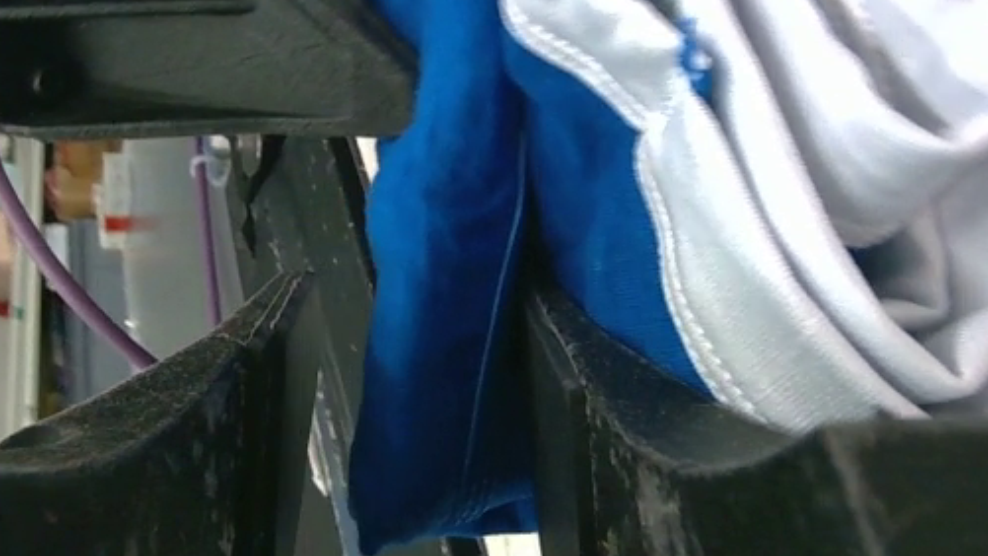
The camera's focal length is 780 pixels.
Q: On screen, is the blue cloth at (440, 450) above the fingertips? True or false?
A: False
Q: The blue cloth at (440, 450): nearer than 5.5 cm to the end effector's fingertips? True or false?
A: True
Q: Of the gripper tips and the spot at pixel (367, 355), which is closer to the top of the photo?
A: The gripper tips
